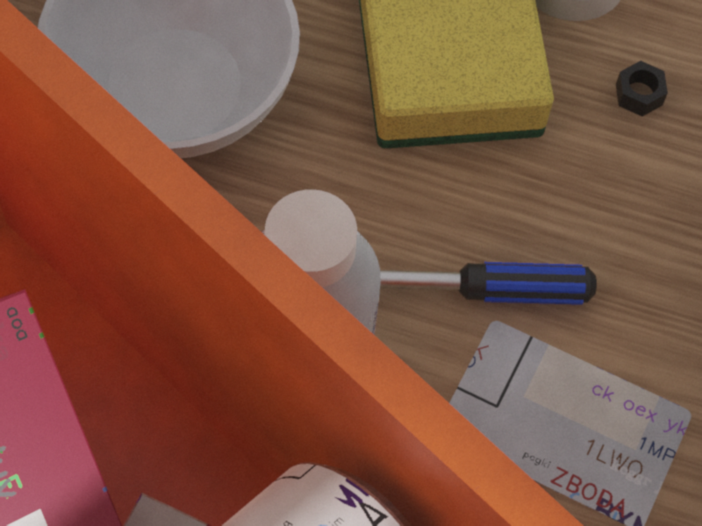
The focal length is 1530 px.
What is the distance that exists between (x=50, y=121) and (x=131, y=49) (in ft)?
0.638

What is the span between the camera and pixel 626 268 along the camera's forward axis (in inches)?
24.51

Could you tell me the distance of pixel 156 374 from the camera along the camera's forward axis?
0.592 m

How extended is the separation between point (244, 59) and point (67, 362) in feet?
0.504

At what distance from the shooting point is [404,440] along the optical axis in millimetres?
418

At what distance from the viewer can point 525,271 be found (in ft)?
1.979

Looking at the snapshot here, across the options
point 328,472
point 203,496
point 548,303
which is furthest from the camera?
point 548,303

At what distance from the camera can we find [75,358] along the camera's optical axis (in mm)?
594

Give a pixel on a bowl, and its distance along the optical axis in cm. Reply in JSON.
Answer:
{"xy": [182, 61], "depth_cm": 65.5}

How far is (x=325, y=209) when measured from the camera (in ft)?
1.641

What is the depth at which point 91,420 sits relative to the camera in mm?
583

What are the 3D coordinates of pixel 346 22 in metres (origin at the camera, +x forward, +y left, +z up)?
(0.672, 0.002, 0.106)

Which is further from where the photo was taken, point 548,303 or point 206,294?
point 548,303

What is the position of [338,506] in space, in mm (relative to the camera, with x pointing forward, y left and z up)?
(436, 4, -69)

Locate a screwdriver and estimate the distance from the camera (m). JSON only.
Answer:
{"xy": [504, 282], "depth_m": 0.601}

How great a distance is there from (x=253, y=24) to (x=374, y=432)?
0.268 m

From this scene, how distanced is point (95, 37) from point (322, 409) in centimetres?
25.7

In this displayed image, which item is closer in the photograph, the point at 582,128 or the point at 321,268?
the point at 321,268

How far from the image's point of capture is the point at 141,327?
1.848ft
